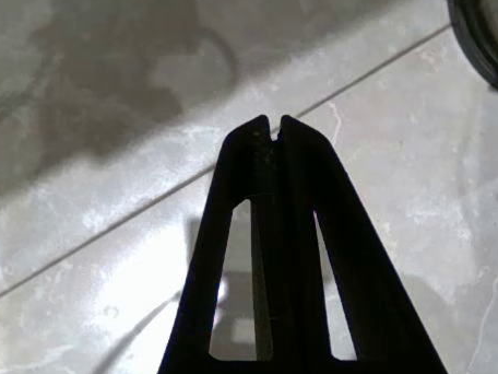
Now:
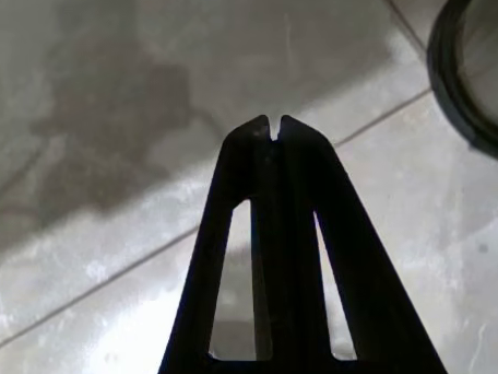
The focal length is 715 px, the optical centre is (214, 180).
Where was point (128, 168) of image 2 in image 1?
[125, 112]
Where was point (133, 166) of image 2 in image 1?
[131, 110]
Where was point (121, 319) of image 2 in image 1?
[120, 271]
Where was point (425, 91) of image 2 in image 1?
[444, 26]
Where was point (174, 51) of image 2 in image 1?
out of view
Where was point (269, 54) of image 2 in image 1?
out of view
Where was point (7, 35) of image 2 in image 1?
out of view
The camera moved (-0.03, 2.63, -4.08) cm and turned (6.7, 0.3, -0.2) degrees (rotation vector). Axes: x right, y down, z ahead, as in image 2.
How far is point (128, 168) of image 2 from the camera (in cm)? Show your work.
Match in image 1: (125, 112)
Lens distortion: small
With the camera's turn undone = (125, 112) rotated by (-6.7, -0.3, 0.2) degrees = (122, 195)
Disparity in y = 195 − 168 = 27 px
Pixels from centre = 195 − 180 = 15 px
Depth = (focal length × move down − pixels from centre × move ahead) ÷ disparity = (715 × 2.63 − 15 × (-4.08)) ÷ 27 = (1880.45 − (-61.2)) ÷ 27 = 1941.65 ÷ 27 = 71.9 cm
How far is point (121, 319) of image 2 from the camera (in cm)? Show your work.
Match in image 1: (120, 271)
Lens distortion: small
With the camera's turn undone = (120, 271) rotated by (-6.7, -0.3, 0.2) degrees = (114, 357)
Disparity in y = 357 − 319 = 38 px
Pixels from centre = 357 − 180 = 177 px
Depth = (focal length × move down − pixels from centre × move ahead) ÷ disparity = (715 × 2.63 − 177 × (-4.08)) ÷ 38 = (1880.45 − (-722.16)) ÷ 38 = 2602.61 ÷ 38 = 68.5 cm
